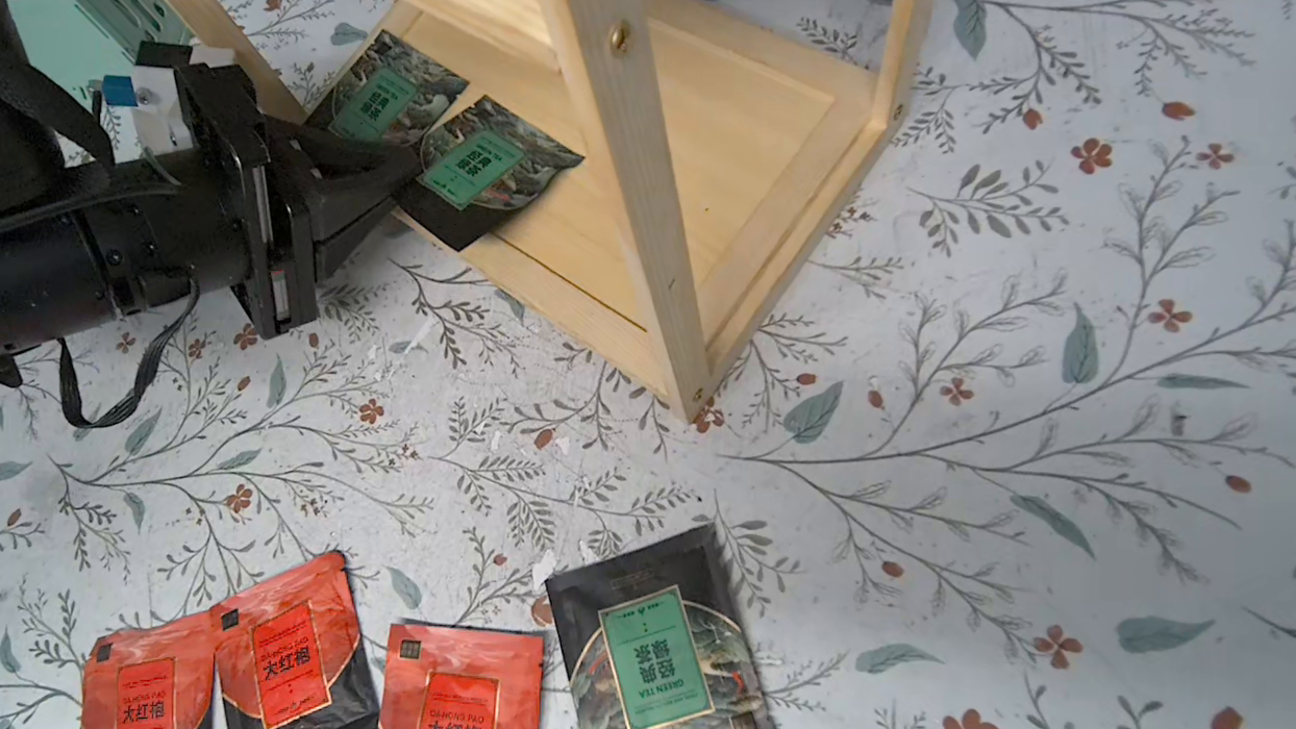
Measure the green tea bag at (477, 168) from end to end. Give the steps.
True size ≈ 7.9 cm
Opposite edges: (415, 219), (530, 126)
Size in the image = √((530 − 415)² + (219 − 126)²) = 148 px
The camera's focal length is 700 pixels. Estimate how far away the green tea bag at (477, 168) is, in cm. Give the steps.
Distance = focal length × true size / size in the image = 700 × 7.9 / 148 = 37.4 cm
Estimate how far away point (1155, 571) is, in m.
0.270
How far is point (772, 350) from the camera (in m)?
0.338
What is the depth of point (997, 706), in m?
0.271
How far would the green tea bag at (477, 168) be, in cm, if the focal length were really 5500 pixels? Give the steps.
Distance = focal length × true size / size in the image = 5500 × 7.9 / 148 = 293.6 cm
